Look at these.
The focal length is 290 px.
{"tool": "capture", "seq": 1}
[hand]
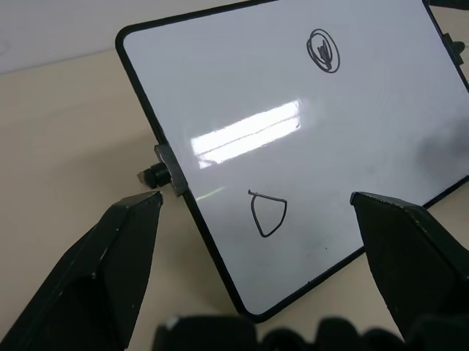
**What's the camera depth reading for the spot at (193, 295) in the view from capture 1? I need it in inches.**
approx. 7.4 inches

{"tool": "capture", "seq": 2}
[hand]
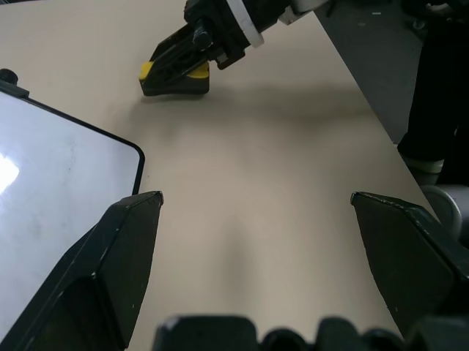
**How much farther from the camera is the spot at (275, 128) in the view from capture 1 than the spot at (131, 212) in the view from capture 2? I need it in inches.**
4.8 inches

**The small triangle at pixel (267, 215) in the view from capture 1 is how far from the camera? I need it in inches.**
approx. 7.2 inches

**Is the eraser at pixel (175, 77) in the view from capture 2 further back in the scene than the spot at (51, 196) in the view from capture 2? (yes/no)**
yes

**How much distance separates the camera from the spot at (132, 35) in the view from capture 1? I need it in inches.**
approx. 7.1 inches

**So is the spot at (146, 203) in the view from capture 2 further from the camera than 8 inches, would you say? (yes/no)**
no

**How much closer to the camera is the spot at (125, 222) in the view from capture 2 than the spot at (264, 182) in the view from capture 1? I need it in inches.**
4.6 inches

